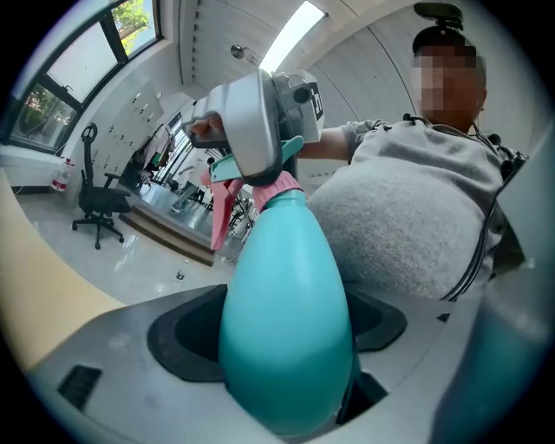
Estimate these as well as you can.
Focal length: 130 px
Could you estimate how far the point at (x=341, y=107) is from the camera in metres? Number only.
1.33
